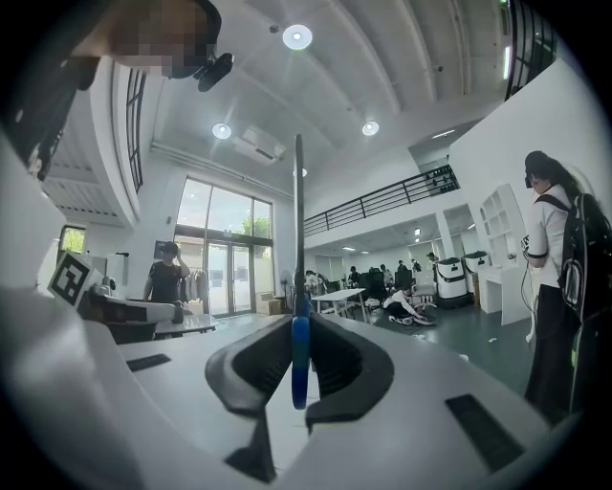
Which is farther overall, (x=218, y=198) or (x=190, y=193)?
(x=218, y=198)

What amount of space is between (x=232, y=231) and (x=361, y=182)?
4.87 m

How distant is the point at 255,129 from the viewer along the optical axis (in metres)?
3.43

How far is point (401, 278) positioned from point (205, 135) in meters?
7.21

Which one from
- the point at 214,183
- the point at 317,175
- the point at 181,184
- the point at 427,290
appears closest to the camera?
the point at 427,290

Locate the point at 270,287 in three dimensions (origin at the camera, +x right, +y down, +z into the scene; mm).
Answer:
(-1271, 1662, 5211)

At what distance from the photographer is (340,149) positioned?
5.31m

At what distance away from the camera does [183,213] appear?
11.433 ft

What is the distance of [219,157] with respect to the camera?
4164mm

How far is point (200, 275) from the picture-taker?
10.671ft

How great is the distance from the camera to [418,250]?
645.8cm

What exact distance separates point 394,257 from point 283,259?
5.76 m

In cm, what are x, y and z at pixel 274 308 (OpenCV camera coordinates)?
(-89.4, 200.3, 416.6)

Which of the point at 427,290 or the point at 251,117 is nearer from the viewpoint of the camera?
the point at 427,290

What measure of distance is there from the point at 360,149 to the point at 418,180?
2.49m

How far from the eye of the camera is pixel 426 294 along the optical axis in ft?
8.43

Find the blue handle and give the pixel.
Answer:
(300, 368)

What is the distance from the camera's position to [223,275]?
4.12m
